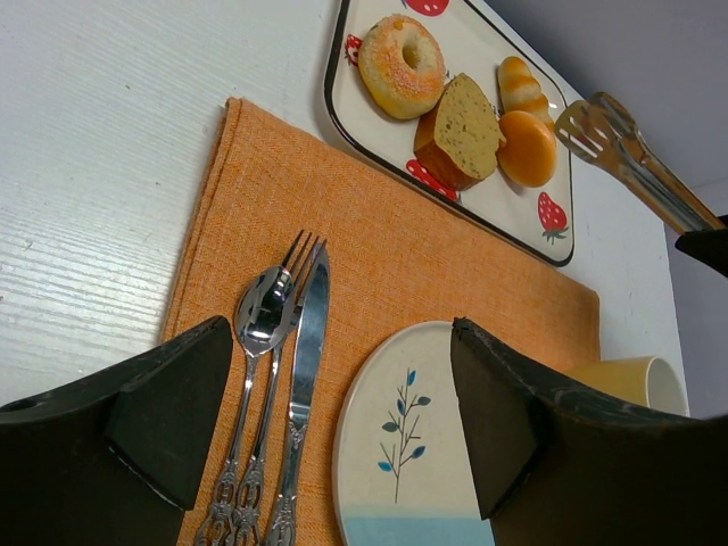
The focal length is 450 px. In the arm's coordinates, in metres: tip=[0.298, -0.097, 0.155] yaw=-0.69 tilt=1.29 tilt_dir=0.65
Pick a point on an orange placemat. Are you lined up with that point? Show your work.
Orange placemat: at (411, 264)
Spot straight below the gripper: (197, 366)
Offset right in the picture ≈ 0.160 m
Offset up in the picture ≈ 0.094 m
Picture right, in the arm's axes = (cos(yaw), sin(yaw)) = (cos(-0.69), sin(-0.69)) = (0.771, -0.637)
Picture up, in the arm's axes = (-sin(yaw), cos(yaw)) = (0.637, 0.771)
Move = offset right * picture right + offset up * picture up = 0.160 * (0.771, -0.637) + 0.094 * (0.637, 0.771) = (0.183, -0.029) m
New position = tip + move = (0.298, -0.097) + (0.183, -0.029) = (0.481, -0.126) m
Length of the move = sqrt(0.183^2 + (-0.029)^2) = 0.185 m
Lined up (within 0.02 m)? 0.185 >= 0.02, so no
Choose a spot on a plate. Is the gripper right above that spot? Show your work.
Plate: at (403, 480)
Spot straight below the gripper: (197, 366)
Offset right in the picture ≈ 0.150 m
Offset up in the picture ≈ -0.067 m
Picture right, in the arm's axes = (cos(yaw), sin(yaw)) = (cos(-0.69), sin(-0.69)) = (0.771, -0.637)
Picture up, in the arm's axes = (-sin(yaw), cos(yaw)) = (0.637, 0.771)
Move = offset right * picture right + offset up * picture up = 0.150 * (0.771, -0.637) + (-0.067) * (0.637, 0.771) = (0.073, -0.147) m
New position = tip + move = (0.298, -0.097) + (0.073, -0.147) = (0.371, -0.244) m
Length of the move = sqrt(0.073^2 + (-0.147)^2) = 0.164 m
Lined up (within 0.02 m)? 0.164 >= 0.02, so no
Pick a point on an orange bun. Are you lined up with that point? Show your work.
Orange bun: at (527, 156)
Spot straight below the gripper: (197, 366)
Offset right in the picture ≈ 0.297 m
Offset up in the picture ≈ 0.234 m
Picture right, in the arm's axes = (cos(yaw), sin(yaw)) = (cos(-0.69), sin(-0.69)) = (0.771, -0.637)
Picture up, in the arm's axes = (-sin(yaw), cos(yaw)) = (0.637, 0.771)
Move = offset right * picture right + offset up * picture up = 0.297 * (0.771, -0.637) + 0.234 * (0.637, 0.771) = (0.378, -0.009) m
New position = tip + move = (0.298, -0.097) + (0.378, -0.009) = (0.676, -0.106) m
Length of the move = sqrt(0.378^2 + (-0.009)^2) = 0.378 m
Lined up (within 0.02 m)? 0.378 >= 0.02, so no
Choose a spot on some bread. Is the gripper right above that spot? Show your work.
Bread: at (458, 137)
Spot straight below the gripper: (197, 366)
Offset right in the picture ≈ 0.205 m
Offset up in the picture ≈ 0.224 m
Picture right, in the arm's axes = (cos(yaw), sin(yaw)) = (cos(-0.69), sin(-0.69)) = (0.771, -0.637)
Picture up, in the arm's axes = (-sin(yaw), cos(yaw)) = (0.637, 0.771)
Move = offset right * picture right + offset up * picture up = 0.205 * (0.771, -0.637) + 0.224 * (0.637, 0.771) = (0.301, 0.042) m
New position = tip + move = (0.298, -0.097) + (0.301, 0.042) = (0.599, -0.055) m
Length of the move = sqrt(0.301^2 + 0.042^2) = 0.304 m
Lined up (within 0.02 m)? 0.304 >= 0.02, so no
